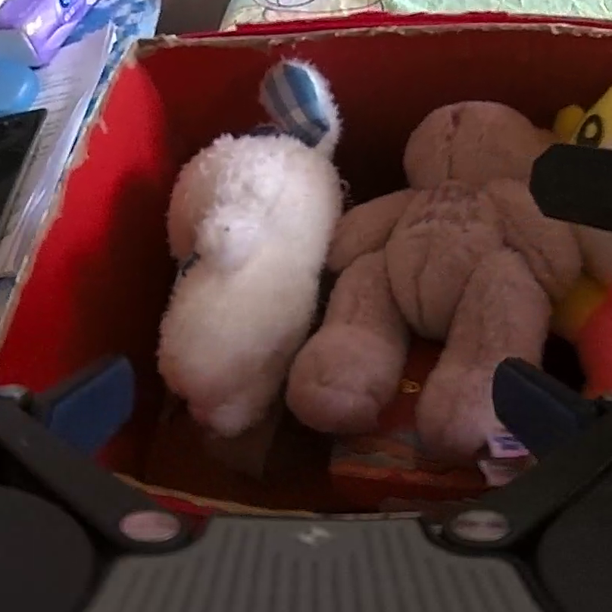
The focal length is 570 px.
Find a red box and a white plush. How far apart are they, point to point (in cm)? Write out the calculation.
Red box: pixel (92, 293), depth ≈ 20.6 cm
White plush: pixel (256, 204), depth ≈ 19.6 cm
Gap across the image ≈ 7.4 cm
Depth gap = 20.6 - 19.6 = 1.0 cm
Total distance = sqrt(gap across the image^2 + depth gap^2) = sqrt(7.4^2 + 1.0^2) = 7.5 cm
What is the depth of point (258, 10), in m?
0.459
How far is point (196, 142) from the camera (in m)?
0.282
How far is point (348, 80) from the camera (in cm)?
23.6
